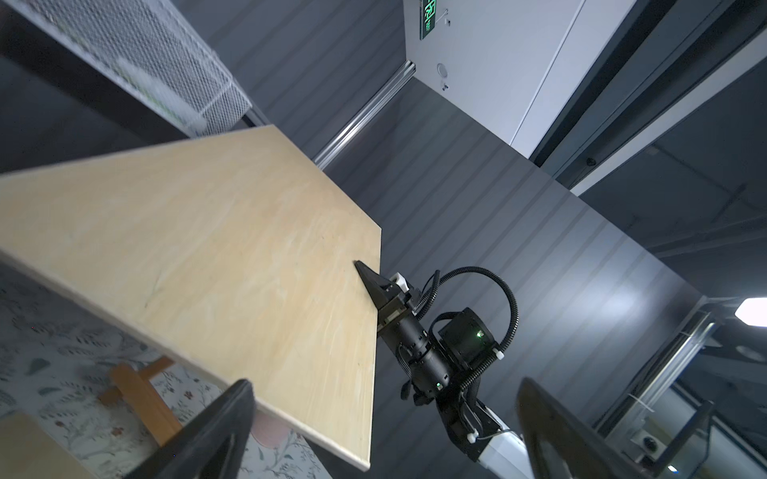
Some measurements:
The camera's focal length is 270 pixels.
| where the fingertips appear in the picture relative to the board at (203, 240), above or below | below |
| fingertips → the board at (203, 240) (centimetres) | 20.2 |
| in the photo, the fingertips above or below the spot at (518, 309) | below |
